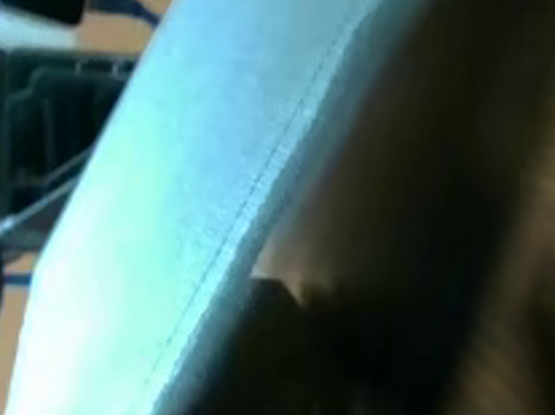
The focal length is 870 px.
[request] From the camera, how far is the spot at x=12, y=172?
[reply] Its depth is about 297 millimeters.
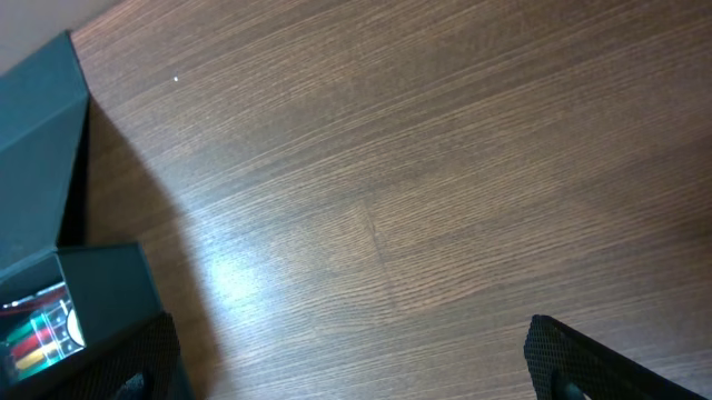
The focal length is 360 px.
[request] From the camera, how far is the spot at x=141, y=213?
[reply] Its depth is about 354 millimeters.
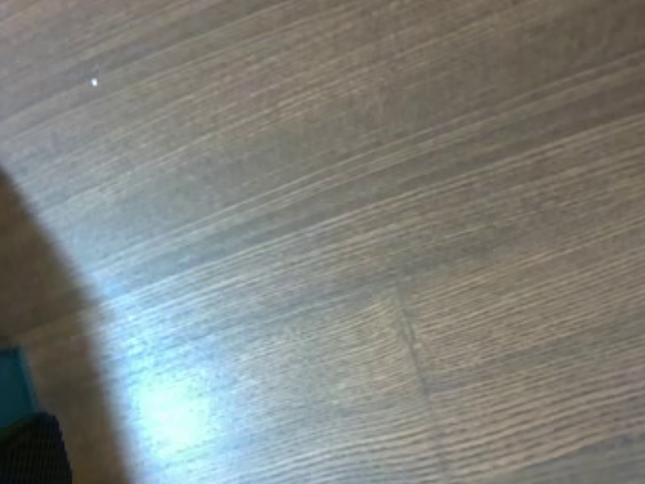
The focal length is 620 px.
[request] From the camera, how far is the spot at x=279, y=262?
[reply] Its depth is about 331 millimeters.
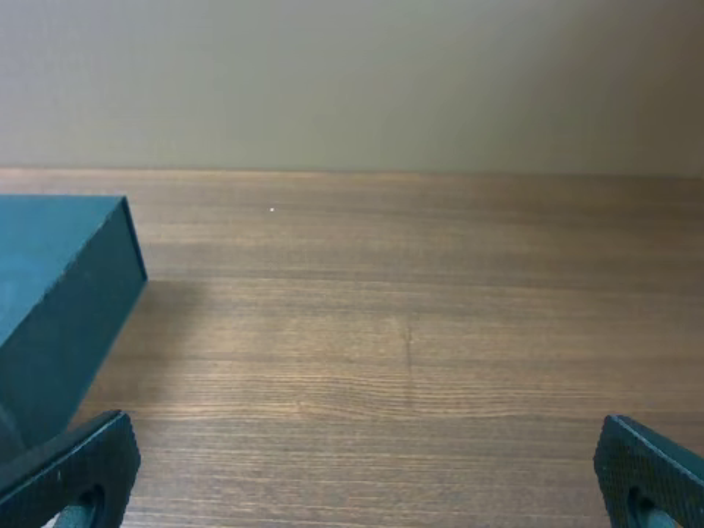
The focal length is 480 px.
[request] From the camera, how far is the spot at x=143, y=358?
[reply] Its depth is about 344 millimeters.
